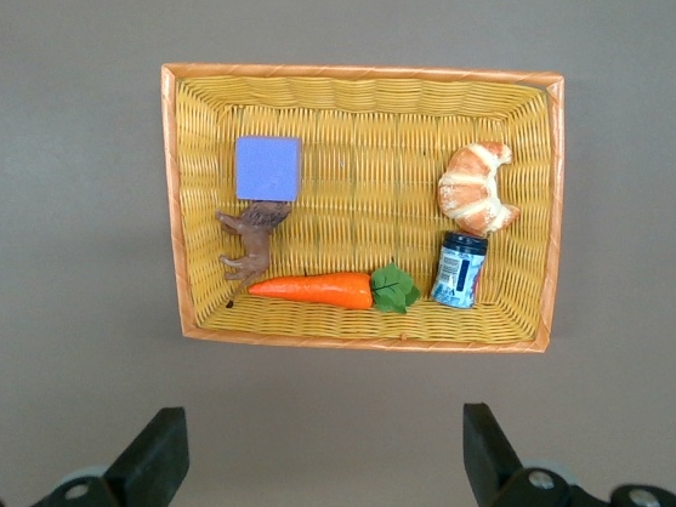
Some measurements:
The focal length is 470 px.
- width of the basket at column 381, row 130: 0.396 m
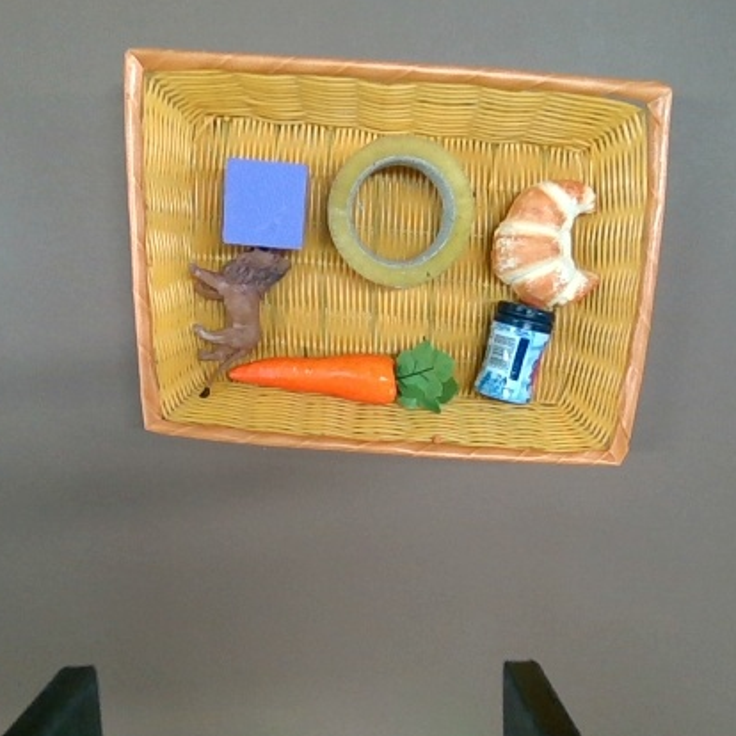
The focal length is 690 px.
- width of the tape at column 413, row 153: 0.113 m
